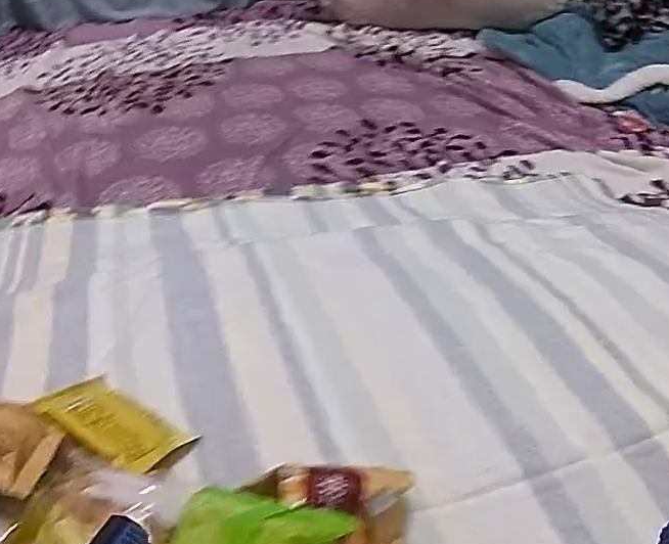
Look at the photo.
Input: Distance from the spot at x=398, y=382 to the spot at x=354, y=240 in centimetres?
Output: 18.0
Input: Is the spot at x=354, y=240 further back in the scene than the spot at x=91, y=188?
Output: no
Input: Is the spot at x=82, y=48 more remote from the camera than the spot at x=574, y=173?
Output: yes
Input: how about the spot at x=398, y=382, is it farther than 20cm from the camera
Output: yes
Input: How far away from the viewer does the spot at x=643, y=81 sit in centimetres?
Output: 109.5
